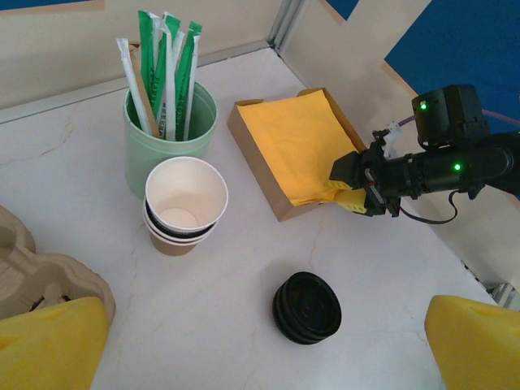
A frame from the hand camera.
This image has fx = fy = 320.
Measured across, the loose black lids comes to 8.7 cm.
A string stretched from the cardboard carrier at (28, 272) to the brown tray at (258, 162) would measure 33.0 cm.
